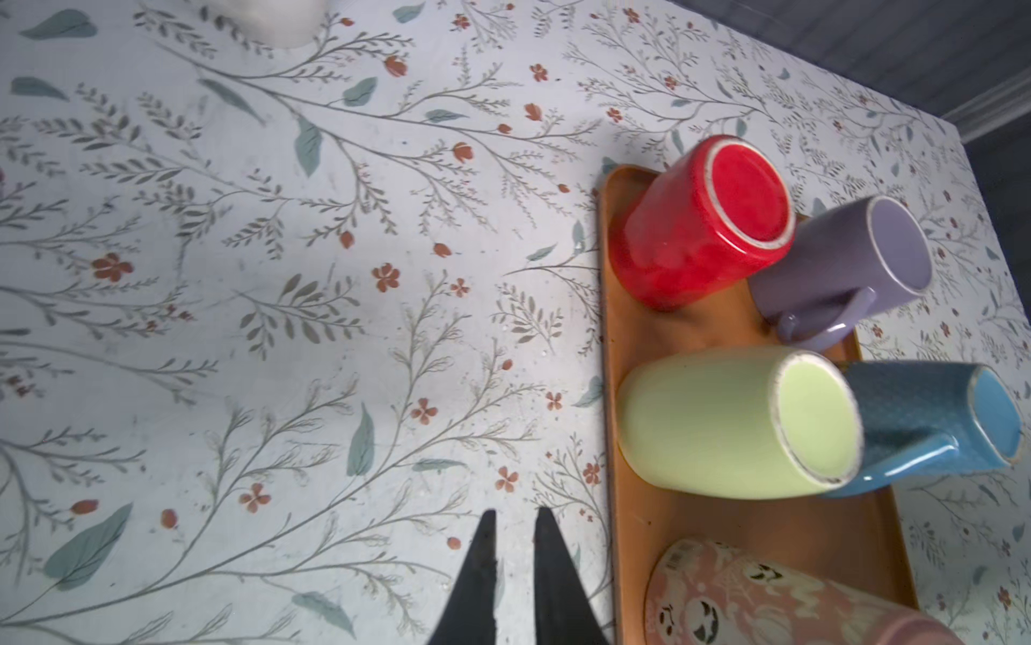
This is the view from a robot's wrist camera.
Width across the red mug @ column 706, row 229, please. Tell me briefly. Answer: Probably around 7.8 cm.
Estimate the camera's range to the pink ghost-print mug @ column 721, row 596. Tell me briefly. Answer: 18.4 cm, roughly.
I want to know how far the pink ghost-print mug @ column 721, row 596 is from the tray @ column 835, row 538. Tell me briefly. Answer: approx 18.1 cm
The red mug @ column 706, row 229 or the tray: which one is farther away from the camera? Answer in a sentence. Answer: The tray is the farther one.
